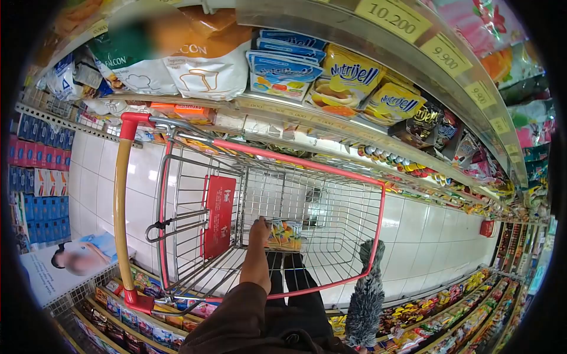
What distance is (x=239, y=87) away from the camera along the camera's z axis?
0.263 meters

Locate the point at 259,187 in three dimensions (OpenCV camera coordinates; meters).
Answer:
(-0.116, 0.059, 0.776)

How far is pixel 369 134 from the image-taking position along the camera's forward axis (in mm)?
333

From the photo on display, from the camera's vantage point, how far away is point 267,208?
0.779 metres

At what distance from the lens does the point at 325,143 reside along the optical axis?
0.560 m

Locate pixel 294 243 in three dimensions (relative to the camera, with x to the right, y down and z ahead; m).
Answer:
(0.035, 0.290, 0.722)

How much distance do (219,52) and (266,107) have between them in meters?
0.146

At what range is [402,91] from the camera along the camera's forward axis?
23.4 centimetres

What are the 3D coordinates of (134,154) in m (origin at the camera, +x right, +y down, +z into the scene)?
(-1.263, -0.162, 1.115)

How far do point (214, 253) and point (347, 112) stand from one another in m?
0.529

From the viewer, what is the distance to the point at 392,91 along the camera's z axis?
239 millimetres

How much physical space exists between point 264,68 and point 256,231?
1.739 ft

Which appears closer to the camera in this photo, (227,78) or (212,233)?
(227,78)

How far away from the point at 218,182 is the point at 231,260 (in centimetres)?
30.0

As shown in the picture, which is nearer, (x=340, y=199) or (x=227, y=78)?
(x=227, y=78)

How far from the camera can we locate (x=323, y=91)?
27.3 cm

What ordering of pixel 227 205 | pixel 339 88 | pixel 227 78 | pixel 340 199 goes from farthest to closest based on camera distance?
pixel 340 199 > pixel 227 205 > pixel 339 88 > pixel 227 78

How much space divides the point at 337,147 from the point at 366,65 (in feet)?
1.172

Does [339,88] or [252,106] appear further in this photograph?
[252,106]

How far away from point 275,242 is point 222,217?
0.896 feet

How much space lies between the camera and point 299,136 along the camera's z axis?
54.5 cm

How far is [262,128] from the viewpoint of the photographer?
0.532 m

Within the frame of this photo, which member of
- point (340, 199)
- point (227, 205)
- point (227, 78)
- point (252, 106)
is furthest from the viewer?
point (340, 199)
